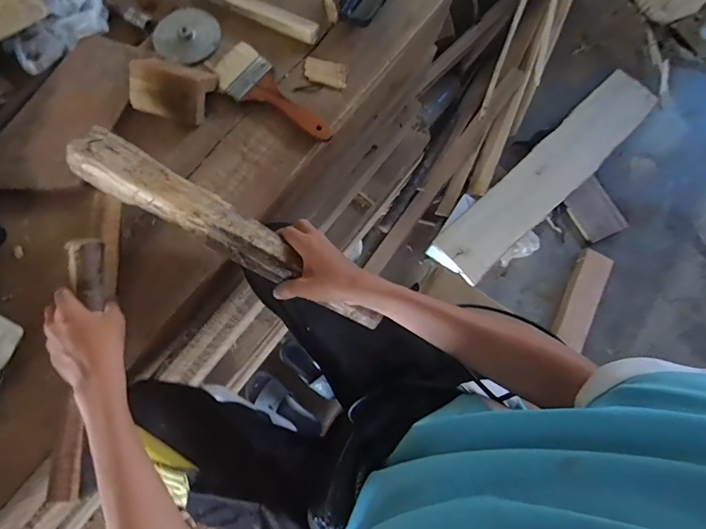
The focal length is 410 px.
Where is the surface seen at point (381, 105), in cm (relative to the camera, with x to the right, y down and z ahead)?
(4.3, -26.0, 68.3)

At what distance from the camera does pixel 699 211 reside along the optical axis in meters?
1.230

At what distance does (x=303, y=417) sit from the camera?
3.305 feet

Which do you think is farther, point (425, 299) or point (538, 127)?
point (538, 127)

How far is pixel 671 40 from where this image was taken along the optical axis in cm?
129.5

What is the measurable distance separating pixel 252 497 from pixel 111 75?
55.4 cm

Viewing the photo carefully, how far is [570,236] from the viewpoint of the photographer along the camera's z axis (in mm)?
1162

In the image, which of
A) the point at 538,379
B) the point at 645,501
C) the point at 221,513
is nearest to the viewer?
the point at 645,501

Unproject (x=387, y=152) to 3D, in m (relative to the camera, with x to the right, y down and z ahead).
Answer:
(0.067, -0.230, 0.864)

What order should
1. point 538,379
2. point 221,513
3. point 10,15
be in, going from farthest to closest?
point 10,15
point 221,513
point 538,379

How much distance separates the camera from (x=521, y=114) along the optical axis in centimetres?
117.3

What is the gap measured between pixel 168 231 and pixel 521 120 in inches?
40.80

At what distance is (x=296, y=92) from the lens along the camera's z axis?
54.2cm

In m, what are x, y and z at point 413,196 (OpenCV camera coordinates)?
(0.156, -0.181, 1.122)

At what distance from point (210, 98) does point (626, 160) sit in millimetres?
1172

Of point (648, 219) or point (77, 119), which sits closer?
point (77, 119)

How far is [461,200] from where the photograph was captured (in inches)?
44.78

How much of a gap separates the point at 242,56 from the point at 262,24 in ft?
0.226

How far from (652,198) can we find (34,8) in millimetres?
1433

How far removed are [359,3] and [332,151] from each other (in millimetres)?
205

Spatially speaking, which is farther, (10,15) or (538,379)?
(10,15)

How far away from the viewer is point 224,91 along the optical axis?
0.532 m

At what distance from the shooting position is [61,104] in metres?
0.509
